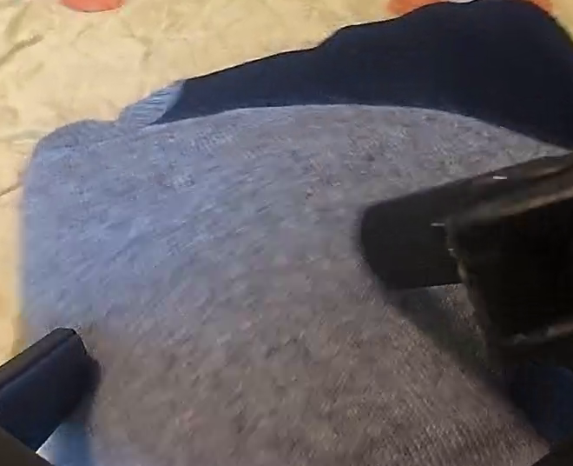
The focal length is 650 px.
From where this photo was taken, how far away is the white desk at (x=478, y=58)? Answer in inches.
The camera can't see the white desk from here.

How far from the camera would you say the point at (x=372, y=0) is? Answer in inches.
14.4 in

Locate the small grey knitted garment with one point.
(x=220, y=229)

Which has the larger depth value, the point at (x=501, y=247) or the point at (x=242, y=36)?
The point at (x=242, y=36)

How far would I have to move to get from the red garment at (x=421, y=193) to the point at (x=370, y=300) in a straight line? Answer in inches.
The camera can't see the red garment from here.

